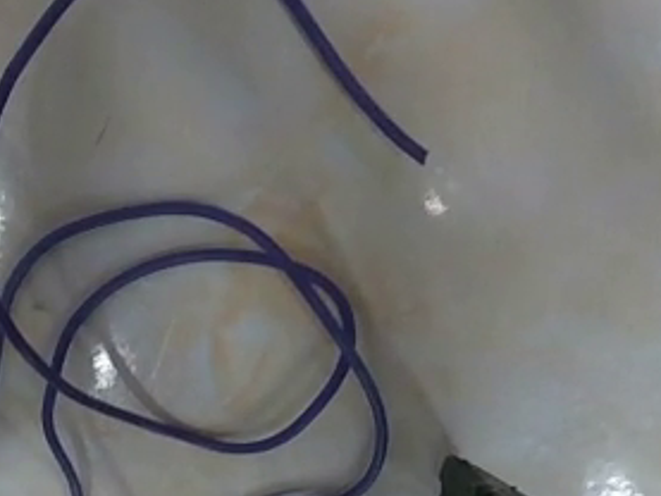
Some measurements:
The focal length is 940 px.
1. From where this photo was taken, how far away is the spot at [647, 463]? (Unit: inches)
5.9 inches
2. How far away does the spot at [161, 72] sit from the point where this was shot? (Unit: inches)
5.0 inches
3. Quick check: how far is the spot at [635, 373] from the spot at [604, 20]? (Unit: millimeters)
51 millimeters
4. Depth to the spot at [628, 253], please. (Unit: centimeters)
13.8 centimeters
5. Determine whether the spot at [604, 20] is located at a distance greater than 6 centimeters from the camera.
yes
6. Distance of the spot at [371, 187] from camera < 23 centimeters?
yes
